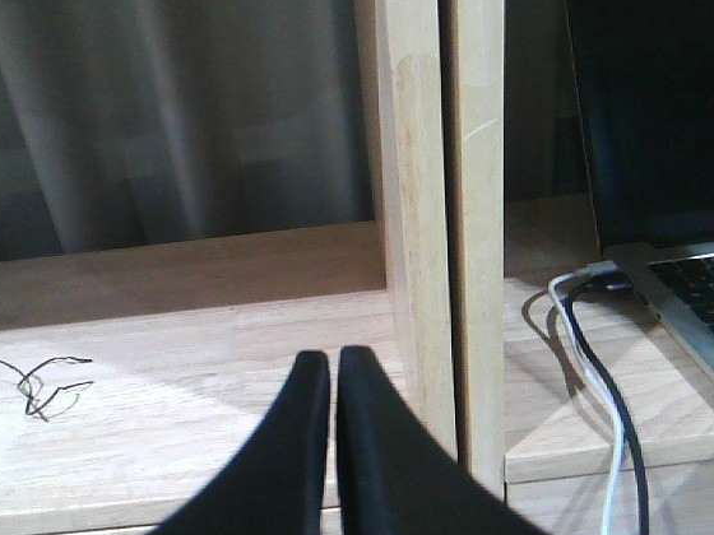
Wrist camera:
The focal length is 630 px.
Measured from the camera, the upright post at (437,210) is 25.5 centimeters away.
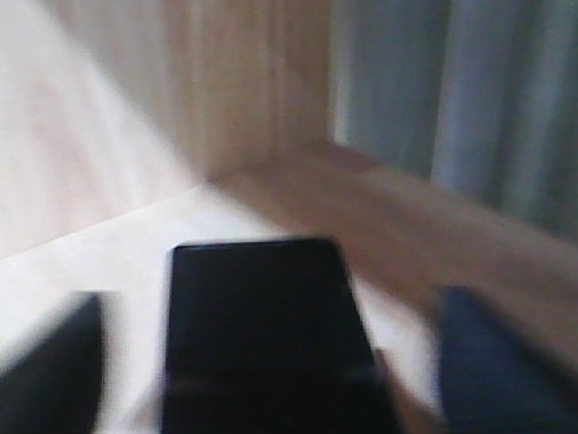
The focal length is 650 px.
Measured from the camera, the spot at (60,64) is 27.5 centimeters away.
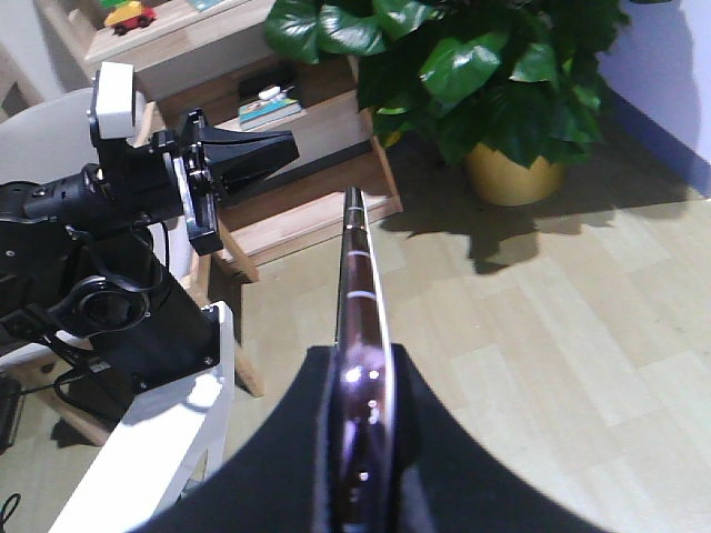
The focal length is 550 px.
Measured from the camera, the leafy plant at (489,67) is 99.5 centimeters away.
